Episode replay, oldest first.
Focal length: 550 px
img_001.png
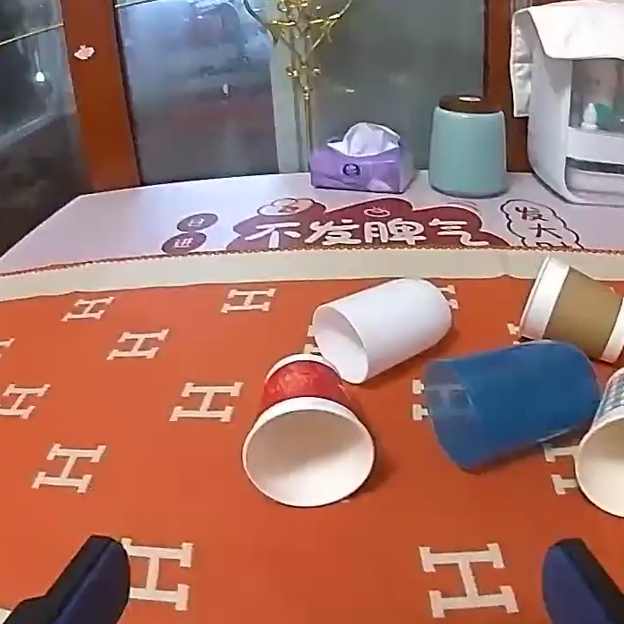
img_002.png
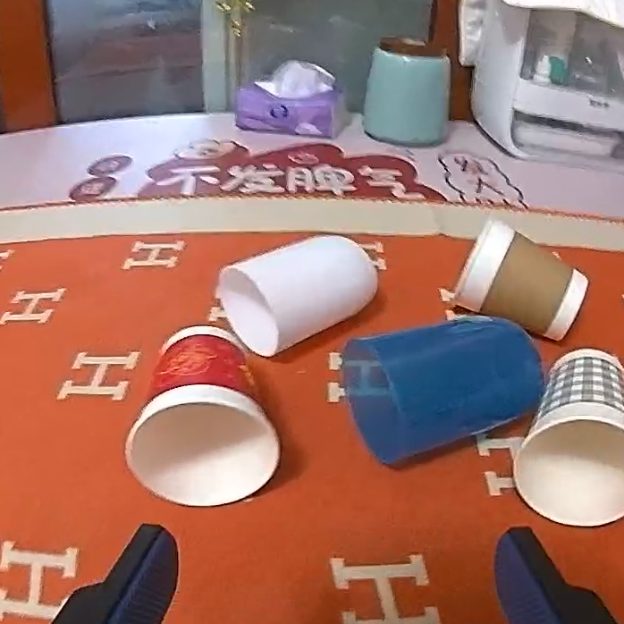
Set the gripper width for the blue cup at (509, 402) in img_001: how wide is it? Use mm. That'd be about 68 mm.
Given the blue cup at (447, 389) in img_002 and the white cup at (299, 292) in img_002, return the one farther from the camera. The white cup, it's more distant.
